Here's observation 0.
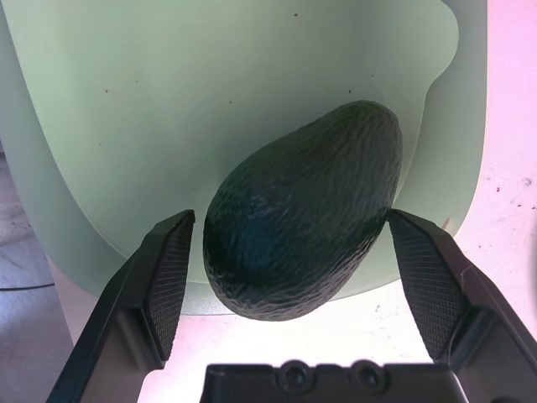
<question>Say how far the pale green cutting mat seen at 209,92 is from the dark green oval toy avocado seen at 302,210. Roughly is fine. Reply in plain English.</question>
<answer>The distance is about 7 cm.</answer>
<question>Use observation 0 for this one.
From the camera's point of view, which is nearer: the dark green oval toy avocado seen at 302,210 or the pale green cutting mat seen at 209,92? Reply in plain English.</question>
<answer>The dark green oval toy avocado, by the look of it.</answer>
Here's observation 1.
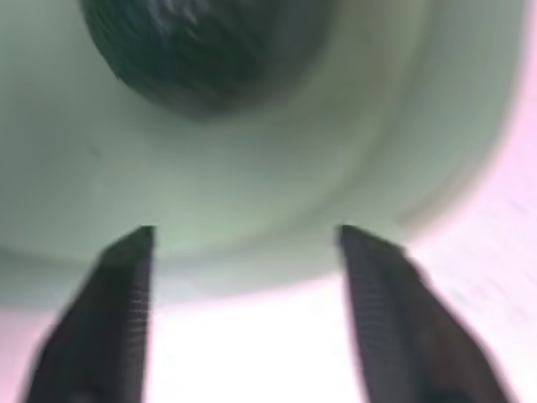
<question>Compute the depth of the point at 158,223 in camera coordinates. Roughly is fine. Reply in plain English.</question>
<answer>15 cm or so.</answer>
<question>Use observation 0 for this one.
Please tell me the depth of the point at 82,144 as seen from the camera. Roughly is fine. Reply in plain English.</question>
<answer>I'd estimate 14 cm.</answer>
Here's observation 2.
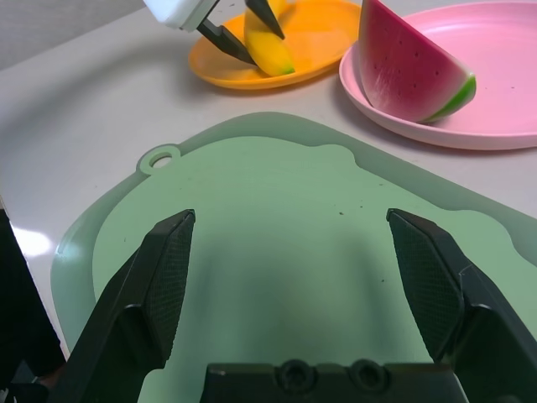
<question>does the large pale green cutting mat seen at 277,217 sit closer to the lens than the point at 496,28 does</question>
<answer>Yes.</answer>
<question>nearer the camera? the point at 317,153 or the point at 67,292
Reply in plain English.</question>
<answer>That's the point at 67,292.</answer>
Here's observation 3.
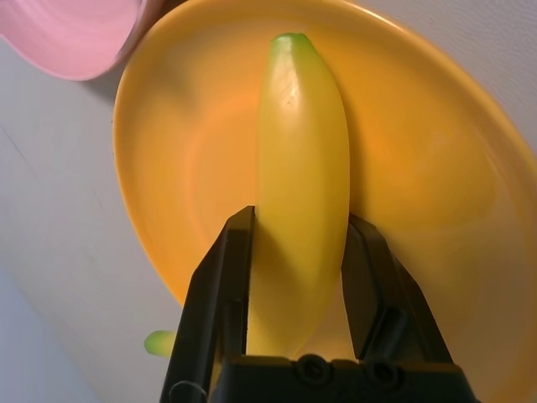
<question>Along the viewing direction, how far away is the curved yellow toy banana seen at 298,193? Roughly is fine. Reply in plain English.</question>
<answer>Roughly 10 cm from the viewpoint.</answer>
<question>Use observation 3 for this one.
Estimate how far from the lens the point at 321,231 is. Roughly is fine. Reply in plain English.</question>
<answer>About 10 cm.</answer>
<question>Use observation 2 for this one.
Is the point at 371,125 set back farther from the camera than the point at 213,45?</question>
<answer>No.</answer>
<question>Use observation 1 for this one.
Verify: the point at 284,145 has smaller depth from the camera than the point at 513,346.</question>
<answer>Yes.</answer>
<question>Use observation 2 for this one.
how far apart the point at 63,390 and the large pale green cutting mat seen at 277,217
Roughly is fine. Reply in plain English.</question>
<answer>14 cm</answer>
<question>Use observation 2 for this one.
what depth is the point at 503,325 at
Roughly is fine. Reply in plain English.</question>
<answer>It's about 7 cm away.</answer>
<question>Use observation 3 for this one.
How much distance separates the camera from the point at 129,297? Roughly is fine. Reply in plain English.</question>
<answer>Approximately 30 cm.</answer>
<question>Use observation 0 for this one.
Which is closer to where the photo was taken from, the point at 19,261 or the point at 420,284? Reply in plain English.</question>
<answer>It looks like the point at 420,284 is nearer.</answer>
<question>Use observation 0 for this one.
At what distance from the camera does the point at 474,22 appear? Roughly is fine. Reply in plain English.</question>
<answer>The point at 474,22 sits about 13 cm away.</answer>
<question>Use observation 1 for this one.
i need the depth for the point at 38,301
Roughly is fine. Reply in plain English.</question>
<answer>That's 15 cm.</answer>
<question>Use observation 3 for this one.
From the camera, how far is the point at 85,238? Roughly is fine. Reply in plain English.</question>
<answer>The camera is 29 cm from the point at 85,238.</answer>
